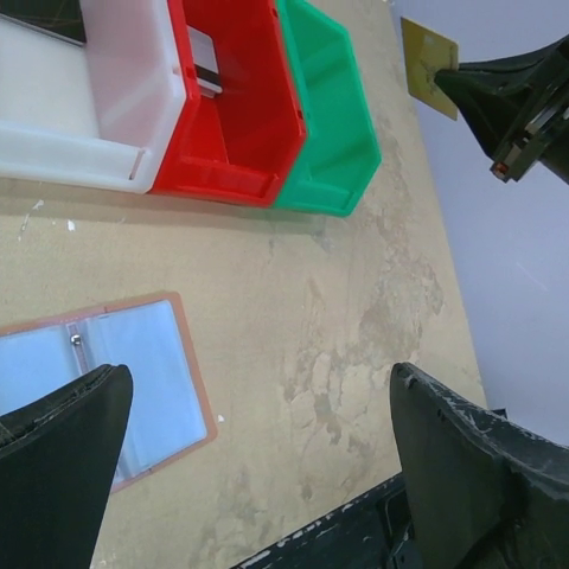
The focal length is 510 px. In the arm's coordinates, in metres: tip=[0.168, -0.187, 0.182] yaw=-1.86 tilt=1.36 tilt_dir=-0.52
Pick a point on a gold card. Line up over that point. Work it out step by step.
Gold card: at (429, 50)
Spot straight below the gripper: (10, 435)
Gap right in the image ≈ 0.170 m
Gap up in the image ≈ 0.281 m
Image right, in the arm's axes = (cos(yaw), sin(yaw)) = (cos(-1.86), sin(-1.86)) = (-0.285, -0.958)
Image up, in the arm's axes = (-sin(yaw), cos(yaw)) = (0.958, -0.285)
Move = gap right · image right + gap up · image up = 0.170 · (-0.285, -0.958) + 0.281 · (0.958, -0.285) = (0.221, -0.243) m
Goal = tip + move = (0.168, -0.187) + (0.221, -0.243) = (0.389, -0.430) m
Length of the move = √(0.221² + (-0.243)²) = 0.328 m
Lined up already (within 0.02 m)? 0.328 ≥ 0.02, so no
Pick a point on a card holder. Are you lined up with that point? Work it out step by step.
Card holder: at (10, 364)
Spot straight below the gripper: (10, 435)
Gap right in the image ≈ -0.013 m
Gap up in the image ≈ 0.032 m
Image right, in the arm's axes = (cos(yaw), sin(yaw)) = (cos(-1.86), sin(-1.86)) = (-0.285, -0.958)
Image up, in the arm's axes = (-sin(yaw), cos(yaw)) = (0.958, -0.285)
Move = gap right · image right + gap up · image up = -0.013 · (-0.285, -0.958) + 0.032 · (0.958, -0.285) = (0.034, 0.003) m
Goal = tip + move = (0.168, -0.187) + (0.034, 0.003) = (0.202, -0.184) m
Length of the move = √(0.034² + 0.003²) = 0.034 m
Lined up (within 0.02 m)? 0.034 ≥ 0.02, so no
